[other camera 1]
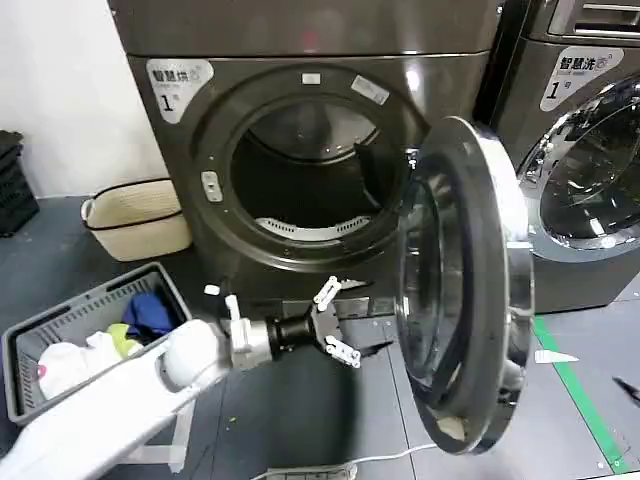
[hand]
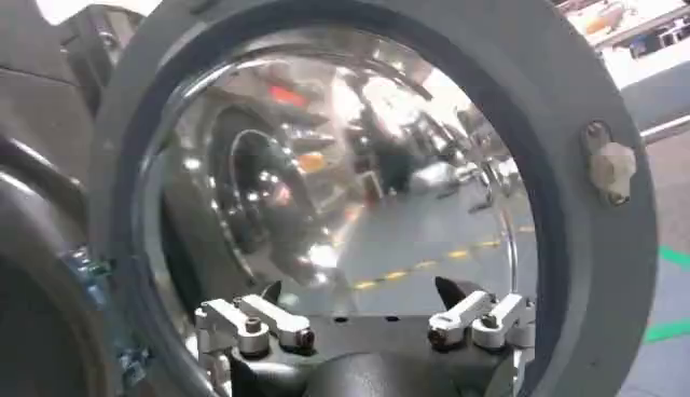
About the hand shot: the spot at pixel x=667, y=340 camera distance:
75.2 centimetres.
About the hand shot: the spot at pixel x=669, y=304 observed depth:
85.2 centimetres.
